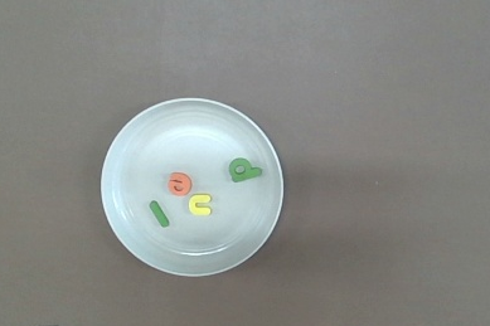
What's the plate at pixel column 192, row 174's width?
19.7cm

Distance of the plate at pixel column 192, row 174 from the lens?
54.8cm

